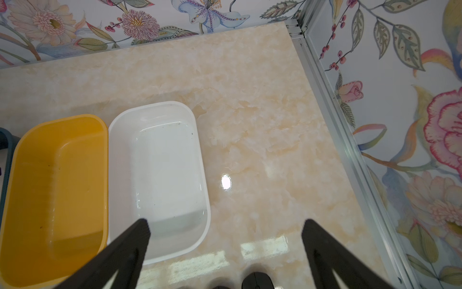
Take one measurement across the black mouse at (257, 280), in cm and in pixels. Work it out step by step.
Real size ≈ 4.7 cm
Edges: (243, 280), (271, 280)
Apparent size = 271 − 243 = 28 px
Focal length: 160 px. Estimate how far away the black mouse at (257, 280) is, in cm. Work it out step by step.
Distance from the camera = focal length × real size ÷ apparent size = 160 × 4.7 ÷ 28 = 26.9 cm
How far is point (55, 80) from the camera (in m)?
0.40
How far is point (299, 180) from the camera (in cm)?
33.9
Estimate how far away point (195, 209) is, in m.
0.32
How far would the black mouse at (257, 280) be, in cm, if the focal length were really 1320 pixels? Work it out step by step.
Distance from the camera = focal length × real size ÷ apparent size = 1320 × 4.7 ÷ 28 = 221.6 cm
